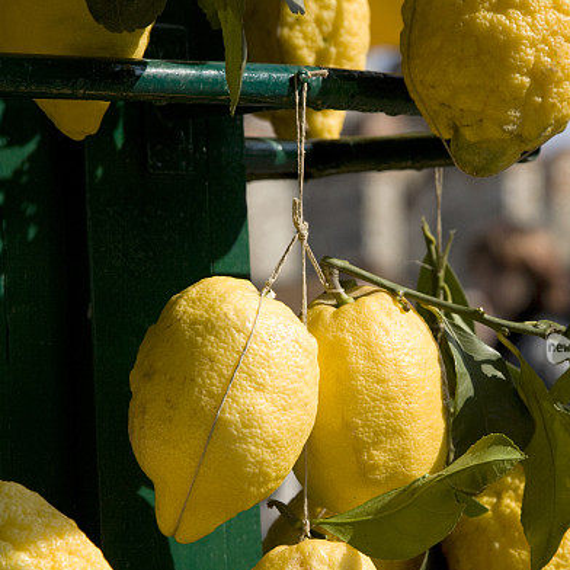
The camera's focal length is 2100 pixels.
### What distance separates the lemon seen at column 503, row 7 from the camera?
91 cm

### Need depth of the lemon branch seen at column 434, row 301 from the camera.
100 cm

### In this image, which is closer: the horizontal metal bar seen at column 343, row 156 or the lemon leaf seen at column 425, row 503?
The lemon leaf

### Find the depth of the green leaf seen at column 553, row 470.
95 cm

